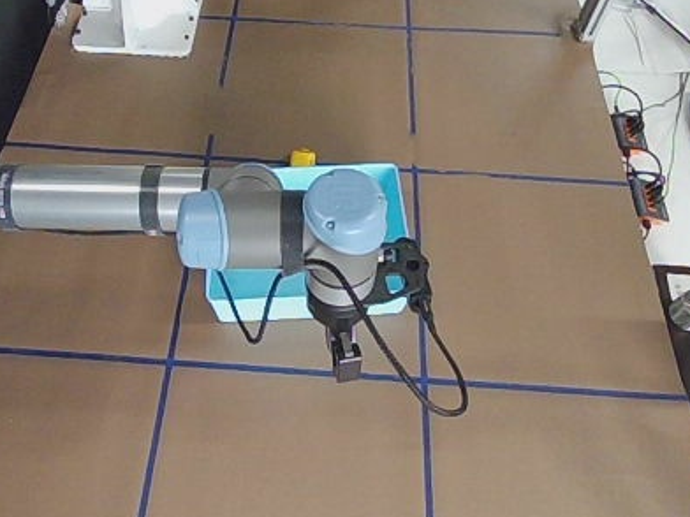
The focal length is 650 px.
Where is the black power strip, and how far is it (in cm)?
(646, 187), 129.3 cm
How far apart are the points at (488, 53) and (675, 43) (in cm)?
51.6
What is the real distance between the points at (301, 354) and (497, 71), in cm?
75.7
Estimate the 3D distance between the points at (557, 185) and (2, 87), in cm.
119.3
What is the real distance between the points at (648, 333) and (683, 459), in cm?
19.4
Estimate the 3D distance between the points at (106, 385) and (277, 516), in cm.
32.2
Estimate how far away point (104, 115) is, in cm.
131.8
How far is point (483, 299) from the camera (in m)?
1.086
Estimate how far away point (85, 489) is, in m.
0.918
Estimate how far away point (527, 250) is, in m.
1.143
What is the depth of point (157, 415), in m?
0.976
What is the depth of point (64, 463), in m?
0.939
